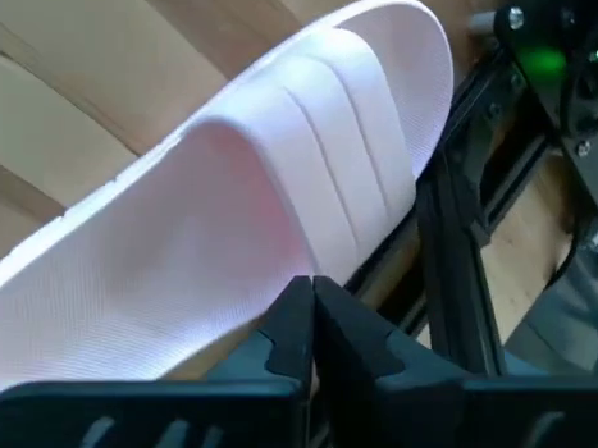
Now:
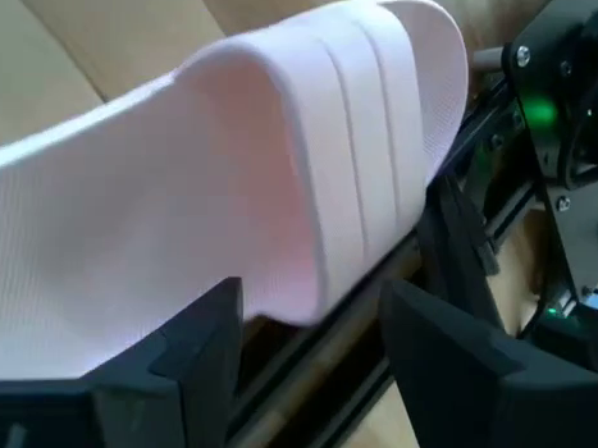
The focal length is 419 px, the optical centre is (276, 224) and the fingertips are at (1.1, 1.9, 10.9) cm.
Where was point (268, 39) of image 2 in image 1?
[239, 102]
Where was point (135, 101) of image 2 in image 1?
[154, 160]
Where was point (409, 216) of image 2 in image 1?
[400, 206]
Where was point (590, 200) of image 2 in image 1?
out of view
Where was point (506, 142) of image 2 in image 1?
[505, 108]
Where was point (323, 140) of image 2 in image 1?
[299, 172]
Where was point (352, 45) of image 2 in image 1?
[316, 84]
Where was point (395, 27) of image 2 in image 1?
[359, 51]
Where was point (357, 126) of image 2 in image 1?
[331, 150]
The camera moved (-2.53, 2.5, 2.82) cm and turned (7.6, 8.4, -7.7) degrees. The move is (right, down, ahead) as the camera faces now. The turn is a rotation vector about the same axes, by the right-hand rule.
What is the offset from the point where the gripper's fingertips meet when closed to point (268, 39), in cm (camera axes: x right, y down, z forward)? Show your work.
Match in image 1: (239, 102)
Lens distortion: small
Corrected for the turn = (239, 102) rotated by (-7.6, -8.4, 7.7) degrees = (191, 151)
Shift in y = 151 - 39 = 112 px
Pixels from centre = 151 - 224 = -73 px
Depth = (focal length * move down - pixels from centre * move ahead) / shift = (419 * 2.5 - (-73) * 2.82) / 112 = (1047.5 - (-205.86)) / 112 = 1253.36 / 112 = 11.2 cm
Right of the camera = (x - centre x) * depth / focal length = (268 - 276) * 11.2 / 419 = -0.2 cm
Down from the camera = (y - centre y) * depth / focal length = (39 - 224) * 11.2 / 419 = -4.9 cm
From the fingertips = (right, down, depth) - fingertips = (-0.2, -4.9, 11.2) - (1.1, 1.9, 10.9) = (-1.3, -6.8, 0.3) cm
Between the fingers? no
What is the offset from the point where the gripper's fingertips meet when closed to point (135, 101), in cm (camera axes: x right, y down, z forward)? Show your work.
Match in image 1: (154, 160)
Lens distortion: small
Corrected for the turn = (154, 160) rotated by (-7.6, -8.4, 7.7) degrees = (93, 194)
Shift in y = 194 - 101 = 93 px
Pixels from centre = 194 - 224 = -30 px
Depth = (focal length * move down - pixels from centre * move ahead) / shift = (419 * 2.5 - (-30) * 2.82) / 93 = (1047.5 - (-84.6)) / 93 = 1132.1 / 93 = 12.2 cm
Right of the camera = (x - centre x) * depth / focal length = (135 - 276) * 12.2 / 419 = -4.1 cm
Down from the camera = (y - centre y) * depth / focal length = (101 - 224) * 12.2 / 419 = -3.6 cm
From the fingertips = (right, down, depth) - fingertips = (-4.1, -3.6, 12.2) - (1.1, 1.9, 10.9) = (-5.2, -5.5, 1.3) cm
Between the fingers? no
